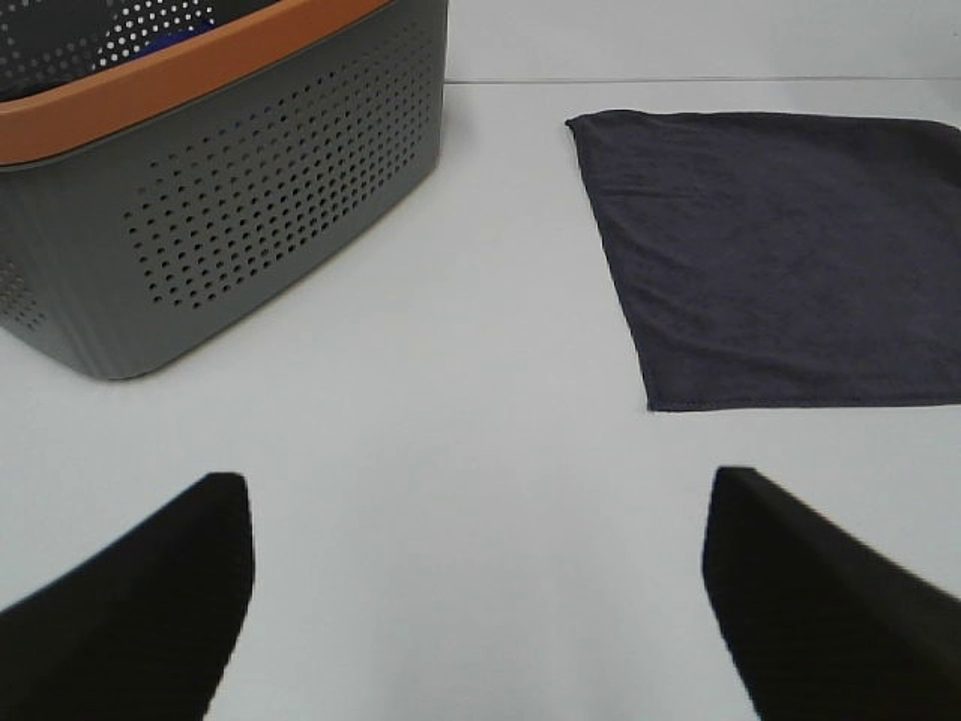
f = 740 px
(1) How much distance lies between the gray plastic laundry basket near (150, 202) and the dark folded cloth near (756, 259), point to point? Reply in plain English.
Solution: Roughly 41.7 cm.
